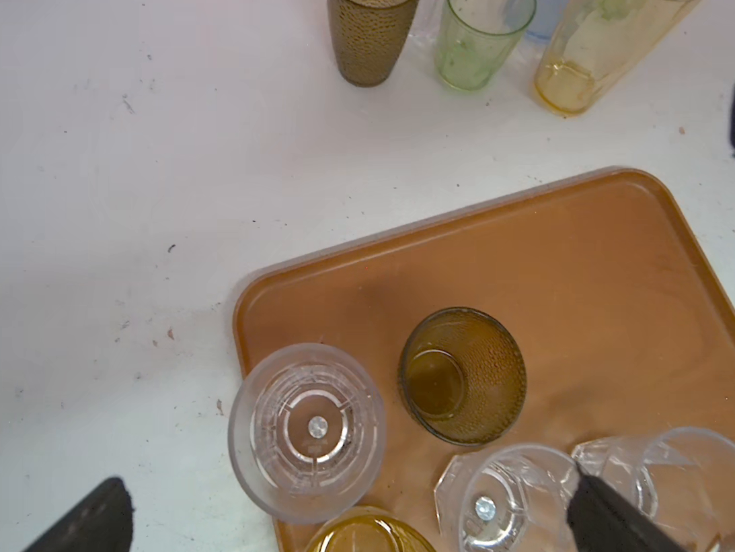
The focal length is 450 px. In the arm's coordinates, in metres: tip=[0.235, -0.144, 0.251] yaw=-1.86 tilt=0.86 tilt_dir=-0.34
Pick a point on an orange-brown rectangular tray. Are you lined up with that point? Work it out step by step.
Orange-brown rectangular tray: at (577, 260)
Going straight down, the gripper lands at: (323, 468)
Offset right in the picture ≈ 0.207 m
Offset up in the picture ≈ 0.145 m
Picture right, in the arm's axes = (cos(yaw), sin(yaw)) = (cos(-1.86), sin(-1.86)) = (-0.285, -0.958)
Picture up, in the arm's axes = (-sin(yaw), cos(yaw)) = (0.958, -0.285)
Move = offset right × picture right + offset up × picture up = 0.207 × (-0.285, -0.958) + 0.145 × (0.958, -0.285) = (0.080, -0.240) m
Target = tip + move = (0.235, -0.144) + (0.080, -0.240) = (0.315, -0.384) m
Distance to move = √(0.080² + (-0.240)²) = 0.253 m
Lined up (within 0.02 m)? 0.253 ≥ 0.02, so no
